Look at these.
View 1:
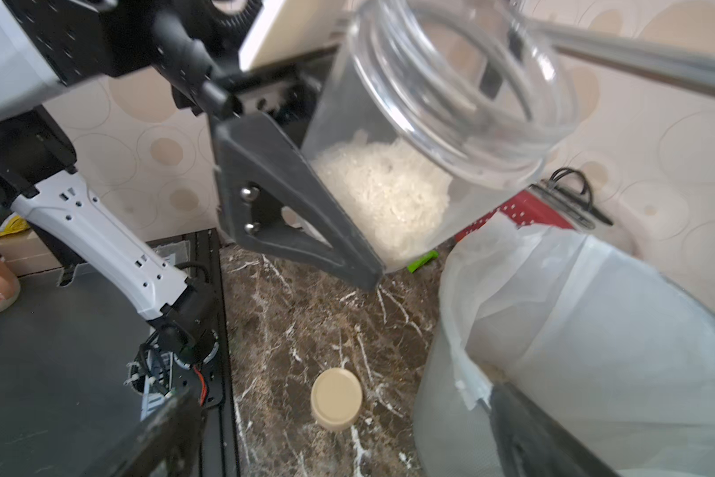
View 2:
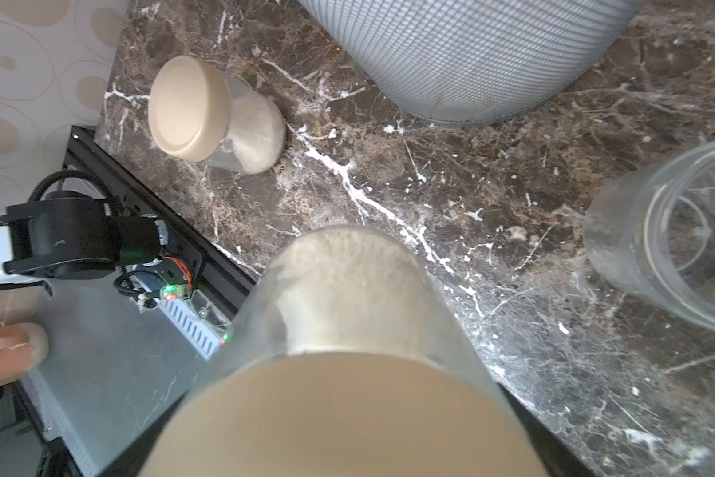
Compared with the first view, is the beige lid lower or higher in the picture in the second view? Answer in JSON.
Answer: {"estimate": "higher"}
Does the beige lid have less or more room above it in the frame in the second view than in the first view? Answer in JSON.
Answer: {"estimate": "less"}
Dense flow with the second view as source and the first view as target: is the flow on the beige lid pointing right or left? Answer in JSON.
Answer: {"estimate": "right"}
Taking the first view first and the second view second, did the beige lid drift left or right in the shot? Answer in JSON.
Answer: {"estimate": "left"}
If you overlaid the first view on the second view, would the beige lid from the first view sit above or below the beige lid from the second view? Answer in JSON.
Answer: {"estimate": "below"}
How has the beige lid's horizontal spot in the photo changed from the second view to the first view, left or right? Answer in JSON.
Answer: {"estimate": "right"}
